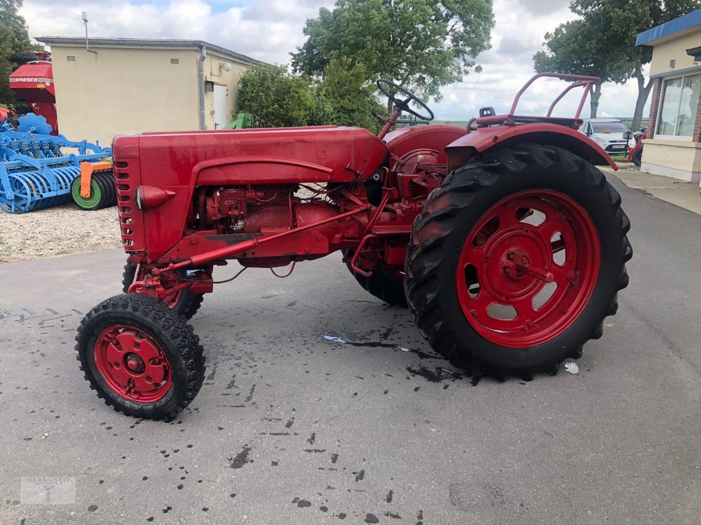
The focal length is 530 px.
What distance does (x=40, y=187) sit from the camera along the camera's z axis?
9.06 m

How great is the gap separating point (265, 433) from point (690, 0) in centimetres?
2855

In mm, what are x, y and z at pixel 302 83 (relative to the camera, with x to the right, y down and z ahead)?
(-1555, -5755, 17125)

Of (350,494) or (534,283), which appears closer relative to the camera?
(350,494)

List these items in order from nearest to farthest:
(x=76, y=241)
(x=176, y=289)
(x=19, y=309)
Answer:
(x=176, y=289) < (x=19, y=309) < (x=76, y=241)

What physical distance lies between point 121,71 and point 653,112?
49.7 ft

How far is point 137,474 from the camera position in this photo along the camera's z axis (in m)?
2.47

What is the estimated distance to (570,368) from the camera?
3504 mm

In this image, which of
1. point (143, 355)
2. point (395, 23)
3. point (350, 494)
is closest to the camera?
point (350, 494)

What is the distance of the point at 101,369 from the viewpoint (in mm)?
2936

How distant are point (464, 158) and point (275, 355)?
72.2 inches

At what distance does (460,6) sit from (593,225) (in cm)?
2826

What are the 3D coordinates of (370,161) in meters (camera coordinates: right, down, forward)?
(0.13, -0.67, 3.54)

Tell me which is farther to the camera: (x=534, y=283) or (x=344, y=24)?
(x=344, y=24)

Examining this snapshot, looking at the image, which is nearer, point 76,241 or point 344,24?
point 76,241

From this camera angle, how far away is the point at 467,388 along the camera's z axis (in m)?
3.25

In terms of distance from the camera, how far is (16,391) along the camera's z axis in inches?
127

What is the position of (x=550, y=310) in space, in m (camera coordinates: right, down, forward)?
(1.33, 0.32, 3.56)

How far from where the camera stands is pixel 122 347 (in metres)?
2.88

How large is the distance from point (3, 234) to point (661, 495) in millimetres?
8349

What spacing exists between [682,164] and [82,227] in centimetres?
1325

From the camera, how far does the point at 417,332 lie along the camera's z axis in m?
4.11

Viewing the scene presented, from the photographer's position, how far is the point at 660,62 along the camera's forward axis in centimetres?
1452
